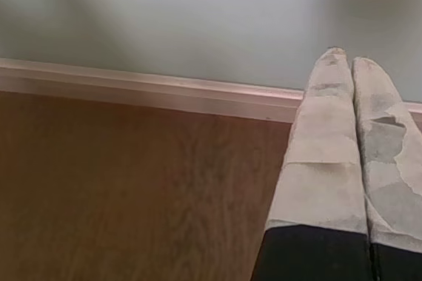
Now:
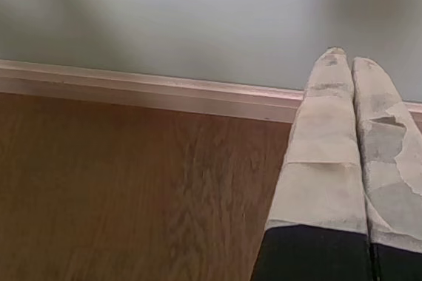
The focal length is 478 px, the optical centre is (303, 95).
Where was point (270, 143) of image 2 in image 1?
[271, 142]
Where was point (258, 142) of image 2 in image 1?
[259, 142]
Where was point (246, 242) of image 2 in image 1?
[247, 242]
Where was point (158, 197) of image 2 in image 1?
[160, 196]
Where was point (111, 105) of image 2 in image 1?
[113, 104]
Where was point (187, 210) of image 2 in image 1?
[189, 209]
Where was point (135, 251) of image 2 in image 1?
[137, 250]
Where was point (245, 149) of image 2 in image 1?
[247, 149]
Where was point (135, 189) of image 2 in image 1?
[137, 188]
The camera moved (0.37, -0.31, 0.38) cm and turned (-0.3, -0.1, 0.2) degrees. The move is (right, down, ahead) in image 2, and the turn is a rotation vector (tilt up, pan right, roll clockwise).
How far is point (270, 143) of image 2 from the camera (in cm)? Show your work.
In image 1: (271, 142)
Lens distortion: small
Without the rotation = (271, 142) rotated by (0.3, 0.1, -0.2) degrees = (272, 140)
Parallax in y = 140 - 143 = -3 px, too small to triangulate
Depth ~ 74.1 cm
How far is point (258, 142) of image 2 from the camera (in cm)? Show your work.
In image 1: (259, 142)
Lens distortion: small
Without the rotation = (259, 142) rotated by (0.3, 0.1, -0.2) degrees = (260, 140)
Parallax in x = 260 - 258 = 2 px, too small to triangulate
Depth ~ 74.0 cm
